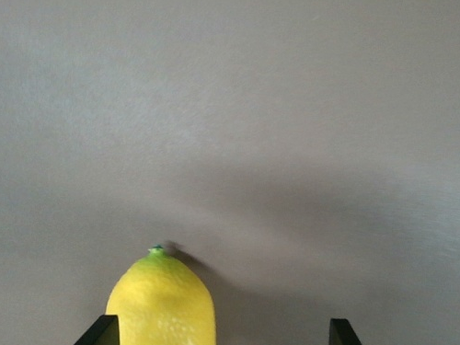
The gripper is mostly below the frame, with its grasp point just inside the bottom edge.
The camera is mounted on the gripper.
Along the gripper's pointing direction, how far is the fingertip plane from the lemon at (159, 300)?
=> Approx. 1.8 cm
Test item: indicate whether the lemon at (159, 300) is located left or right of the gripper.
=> Left
